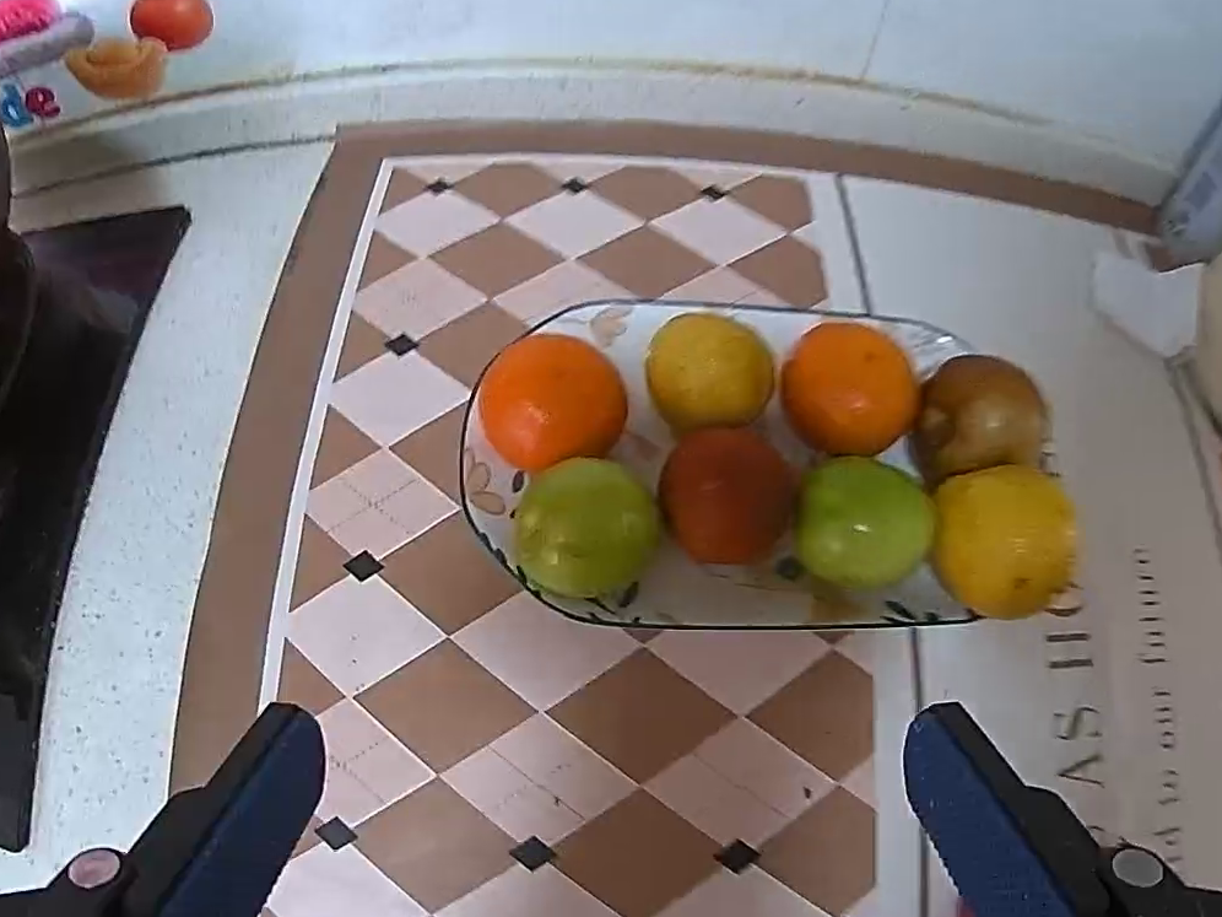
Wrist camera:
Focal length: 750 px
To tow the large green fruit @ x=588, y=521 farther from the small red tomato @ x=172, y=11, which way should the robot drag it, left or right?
right
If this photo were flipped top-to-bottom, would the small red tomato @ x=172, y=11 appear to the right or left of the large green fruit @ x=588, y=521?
left
